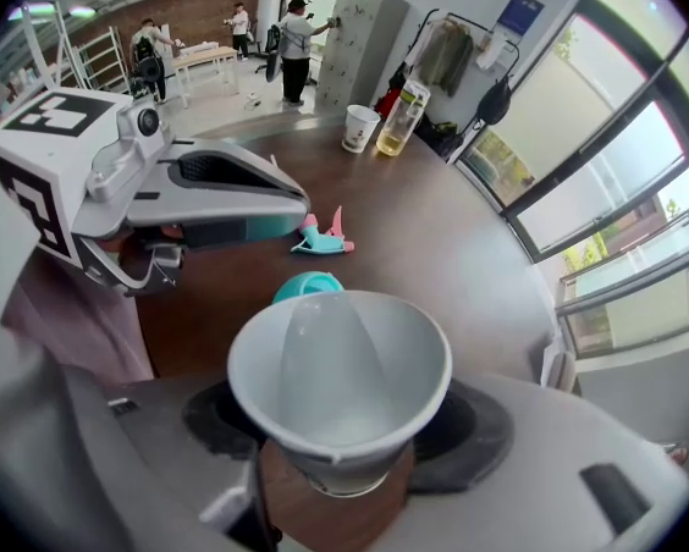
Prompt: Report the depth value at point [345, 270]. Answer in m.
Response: 0.269 m

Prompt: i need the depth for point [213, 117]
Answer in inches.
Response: 55.0 in

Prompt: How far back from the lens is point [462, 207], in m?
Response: 0.415 m

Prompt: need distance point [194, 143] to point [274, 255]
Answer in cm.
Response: 16.9 cm

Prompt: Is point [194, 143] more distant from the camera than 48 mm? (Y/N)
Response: Y

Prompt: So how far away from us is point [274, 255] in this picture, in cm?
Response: 24.9 cm

